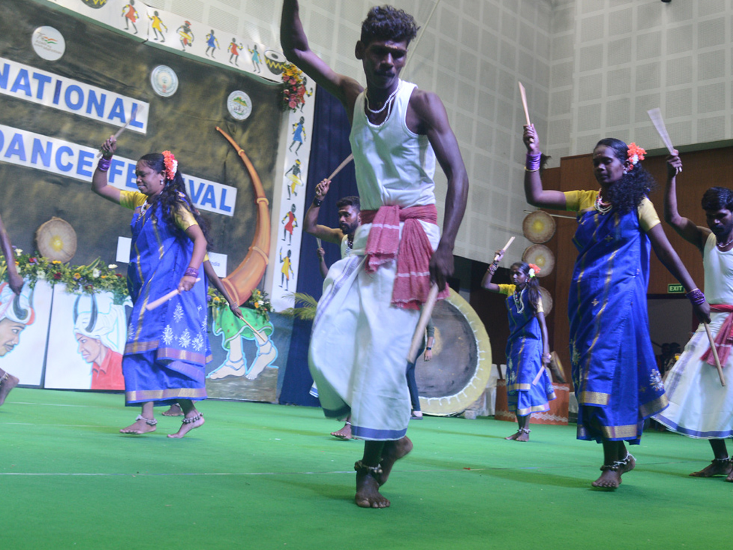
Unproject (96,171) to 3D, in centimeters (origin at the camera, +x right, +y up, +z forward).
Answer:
(-155, 60, 449)

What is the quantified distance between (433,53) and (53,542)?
12.1m

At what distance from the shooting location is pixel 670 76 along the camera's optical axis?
1319 cm

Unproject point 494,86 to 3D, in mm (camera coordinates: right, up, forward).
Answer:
(2309, 3389, 13888)

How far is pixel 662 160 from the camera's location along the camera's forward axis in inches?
536

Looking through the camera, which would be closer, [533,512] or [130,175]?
[533,512]

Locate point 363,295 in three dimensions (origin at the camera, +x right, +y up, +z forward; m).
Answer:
(-0.01, -0.06, 2.48)

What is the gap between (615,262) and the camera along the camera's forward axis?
3374 millimetres

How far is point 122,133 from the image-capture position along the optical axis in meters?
8.97

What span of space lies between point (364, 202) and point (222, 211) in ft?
24.4

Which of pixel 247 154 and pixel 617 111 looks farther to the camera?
pixel 617 111

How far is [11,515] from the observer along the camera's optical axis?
1.78m

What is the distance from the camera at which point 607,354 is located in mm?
3300

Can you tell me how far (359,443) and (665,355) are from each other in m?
9.14

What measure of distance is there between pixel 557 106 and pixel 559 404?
21.5 feet

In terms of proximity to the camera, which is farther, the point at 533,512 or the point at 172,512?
the point at 533,512

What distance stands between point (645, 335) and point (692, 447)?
410cm

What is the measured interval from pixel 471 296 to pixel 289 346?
17.4 feet

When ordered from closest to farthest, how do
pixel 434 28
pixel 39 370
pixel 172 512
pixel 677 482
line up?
pixel 172 512 < pixel 677 482 < pixel 39 370 < pixel 434 28

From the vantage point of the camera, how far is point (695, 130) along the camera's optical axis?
12.7m

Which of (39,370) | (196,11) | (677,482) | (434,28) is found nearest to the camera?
(677,482)

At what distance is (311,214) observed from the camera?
4746 millimetres

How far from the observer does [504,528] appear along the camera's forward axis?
2.07 meters
